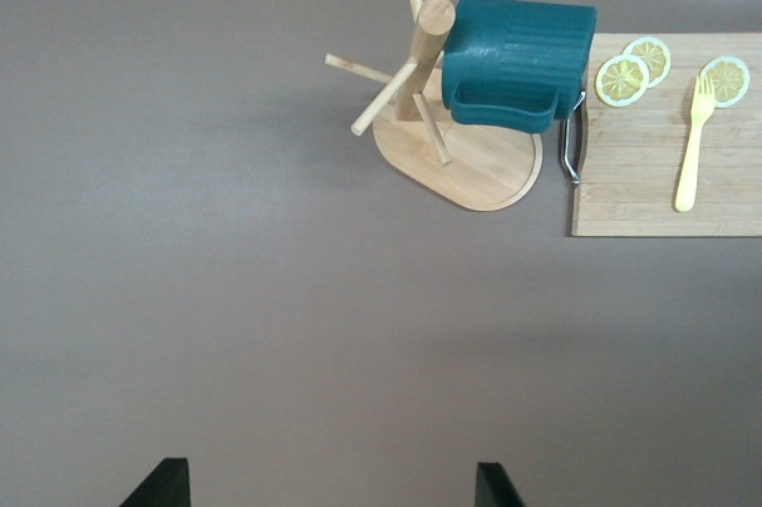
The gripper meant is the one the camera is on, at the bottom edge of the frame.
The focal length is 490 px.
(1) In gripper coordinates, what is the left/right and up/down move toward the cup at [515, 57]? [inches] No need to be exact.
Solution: 4 in right, then 9 in up
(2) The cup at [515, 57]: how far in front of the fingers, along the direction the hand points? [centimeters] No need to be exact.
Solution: around 19 cm
